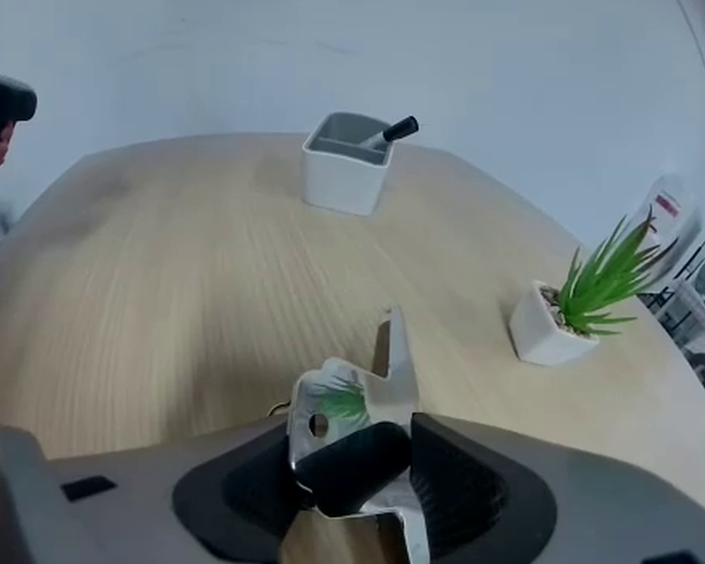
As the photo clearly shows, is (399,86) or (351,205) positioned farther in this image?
(399,86)

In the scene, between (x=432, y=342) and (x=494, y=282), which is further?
(x=494, y=282)

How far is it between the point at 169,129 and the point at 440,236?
2.335 feet

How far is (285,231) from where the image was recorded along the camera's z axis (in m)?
0.233

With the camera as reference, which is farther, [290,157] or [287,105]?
[287,105]

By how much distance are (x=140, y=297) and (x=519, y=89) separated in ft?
3.677

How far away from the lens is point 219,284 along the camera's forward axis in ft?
0.564

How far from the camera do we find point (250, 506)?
0.197 ft

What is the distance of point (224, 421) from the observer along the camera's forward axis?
0.108m

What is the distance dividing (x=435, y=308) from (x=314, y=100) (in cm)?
70.6

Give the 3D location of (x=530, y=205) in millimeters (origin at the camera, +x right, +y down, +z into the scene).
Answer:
(438, -195, 508)

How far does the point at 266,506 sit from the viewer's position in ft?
0.218

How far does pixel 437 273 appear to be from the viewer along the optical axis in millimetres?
227

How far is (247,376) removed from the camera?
5.03 inches

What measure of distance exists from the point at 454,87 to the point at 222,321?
901 mm

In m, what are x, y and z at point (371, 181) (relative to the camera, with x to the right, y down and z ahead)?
(0.019, -0.108, 0.251)

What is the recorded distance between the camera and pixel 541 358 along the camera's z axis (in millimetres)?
162
